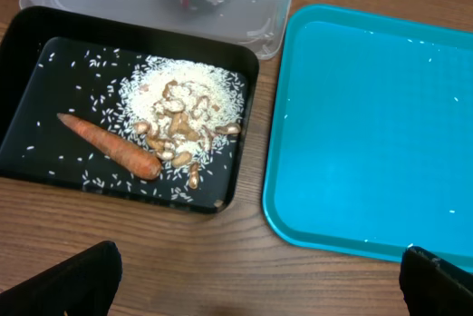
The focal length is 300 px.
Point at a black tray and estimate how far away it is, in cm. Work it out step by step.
Position in the image: (46, 30)
Edges: (94, 192), (127, 24)
Span in pixels = √((127 - 94)² + (192 - 24)²) = 171 px
Real span ≈ 18.7 cm
Depth = focal length · real span / span in pixels = 300 · 18.7 / 171 = 32.8 cm
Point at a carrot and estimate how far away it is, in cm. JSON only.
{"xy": [127, 153], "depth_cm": 29.7}
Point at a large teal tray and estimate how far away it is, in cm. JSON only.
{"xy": [409, 162], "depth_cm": 34.8}
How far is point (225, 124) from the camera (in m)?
0.34
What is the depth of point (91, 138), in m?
0.31
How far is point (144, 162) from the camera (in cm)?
29.7
